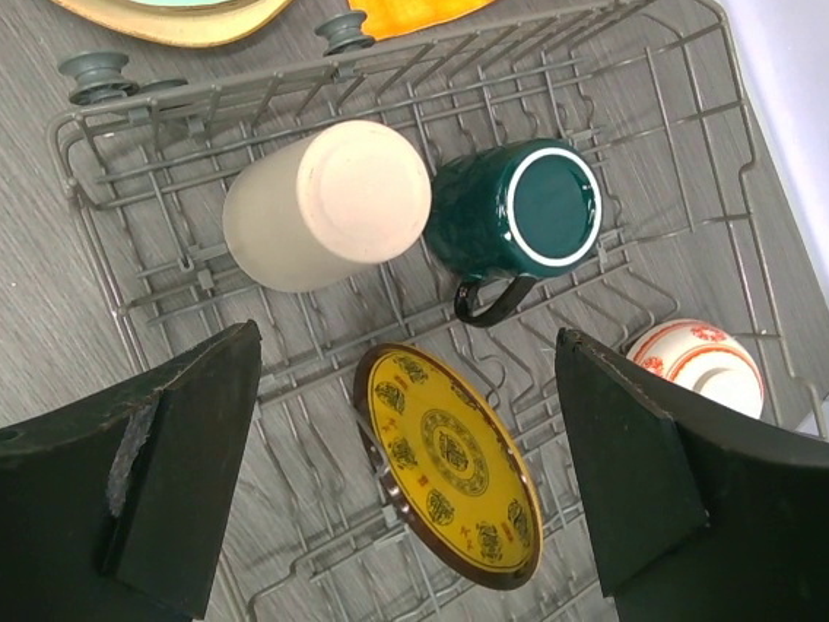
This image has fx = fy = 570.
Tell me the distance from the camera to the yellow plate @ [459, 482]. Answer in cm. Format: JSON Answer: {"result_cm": 33.4}
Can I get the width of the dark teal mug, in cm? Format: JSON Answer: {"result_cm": 11.1}
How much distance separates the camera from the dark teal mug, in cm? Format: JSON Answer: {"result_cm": 32.2}
